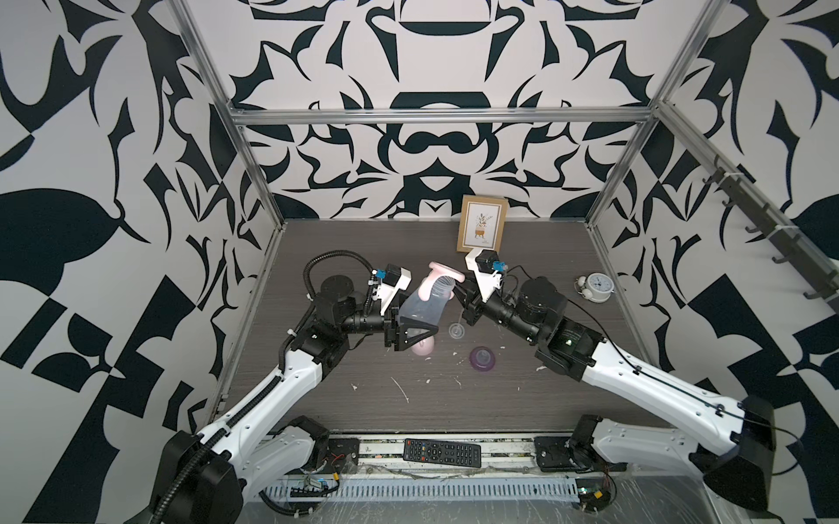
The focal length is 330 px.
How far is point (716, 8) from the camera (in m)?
0.739
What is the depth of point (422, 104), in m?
0.938
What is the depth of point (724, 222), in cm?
73.9
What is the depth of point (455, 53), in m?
0.832
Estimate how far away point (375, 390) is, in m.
0.854
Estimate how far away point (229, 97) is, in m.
0.915
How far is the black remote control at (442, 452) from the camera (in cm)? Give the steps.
True size ≈ 18.1 cm
Edge pixels: (402, 449), (482, 456)
Apparent size = √((482 - 402)² + (456 - 449)²) = 80 px
Depth = focal length × true size / apparent size = 330 × 18.1 / 80 = 74.7 cm
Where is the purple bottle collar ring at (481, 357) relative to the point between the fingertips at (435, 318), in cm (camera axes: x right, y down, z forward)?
13.3, 14.4, 21.7
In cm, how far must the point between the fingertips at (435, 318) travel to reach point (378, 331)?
11.4
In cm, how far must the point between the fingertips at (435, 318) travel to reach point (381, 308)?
11.4
